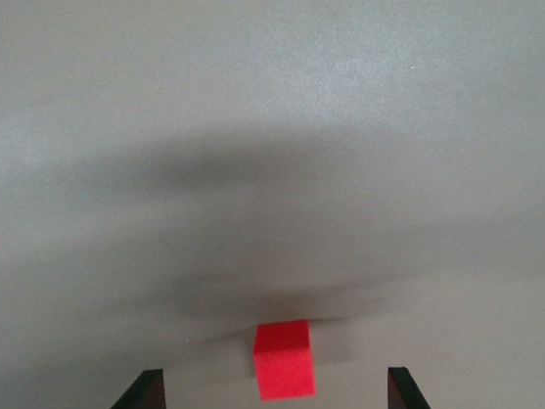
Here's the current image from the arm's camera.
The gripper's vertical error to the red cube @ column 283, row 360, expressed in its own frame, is 0.9 inches down.
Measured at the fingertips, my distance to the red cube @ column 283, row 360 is 2.6 inches.
